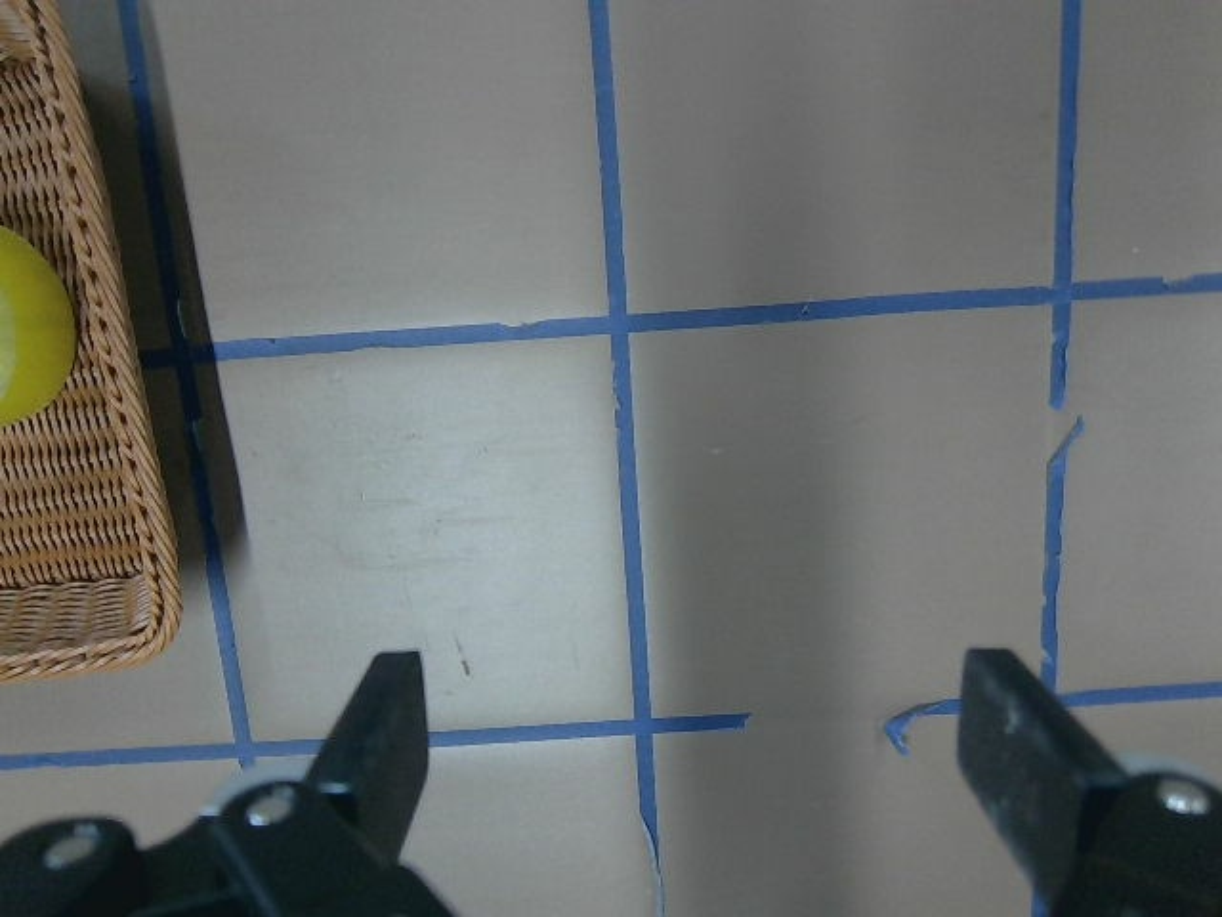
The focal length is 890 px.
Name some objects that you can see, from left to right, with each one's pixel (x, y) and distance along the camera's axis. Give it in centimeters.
1. yellow ball: [37, 319]; 43.4 cm
2. wicker basket: [88, 564]; 49.3 cm

